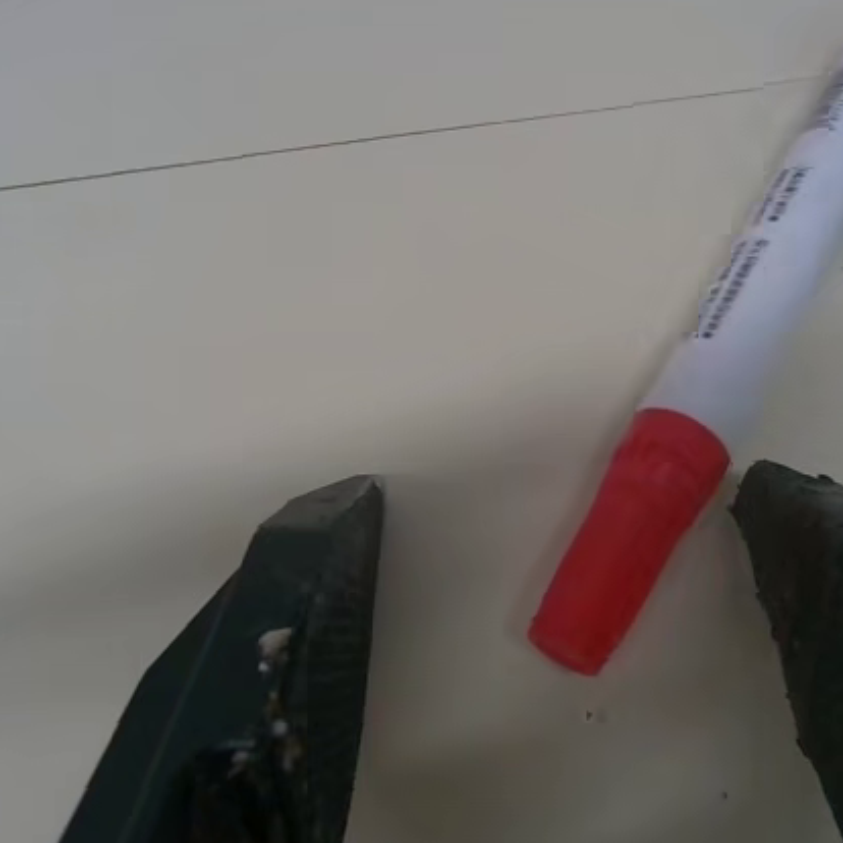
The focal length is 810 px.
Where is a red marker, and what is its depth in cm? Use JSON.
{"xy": [668, 469], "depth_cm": 9.6}
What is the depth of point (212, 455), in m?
0.105
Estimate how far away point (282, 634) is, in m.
0.067
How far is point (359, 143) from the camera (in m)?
0.134
